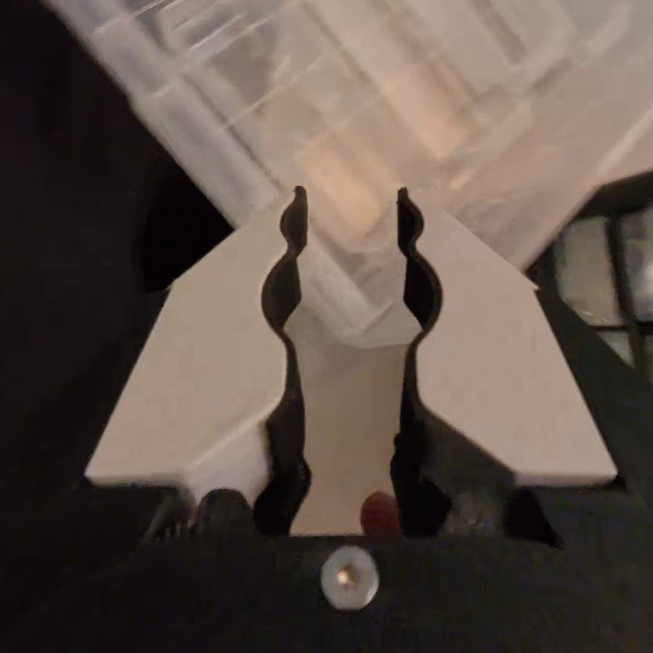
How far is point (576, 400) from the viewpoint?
74 millimetres

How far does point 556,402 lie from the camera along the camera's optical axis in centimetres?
7.4

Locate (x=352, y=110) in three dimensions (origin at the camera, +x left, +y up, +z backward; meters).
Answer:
(-0.016, 0.125, -0.260)

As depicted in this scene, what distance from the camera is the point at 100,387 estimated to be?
0.079 meters

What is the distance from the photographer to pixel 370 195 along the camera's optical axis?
0.265 metres

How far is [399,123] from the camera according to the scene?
0.881 feet

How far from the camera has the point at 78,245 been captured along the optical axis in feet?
0.747

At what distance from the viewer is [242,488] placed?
7.6cm

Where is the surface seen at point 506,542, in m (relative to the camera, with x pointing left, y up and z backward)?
(-0.020, -0.022, -0.056)

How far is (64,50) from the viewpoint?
21.7 centimetres

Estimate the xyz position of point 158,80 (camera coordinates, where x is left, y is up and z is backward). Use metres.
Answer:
(0.067, 0.100, -0.184)

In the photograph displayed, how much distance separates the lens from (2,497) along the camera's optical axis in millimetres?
68
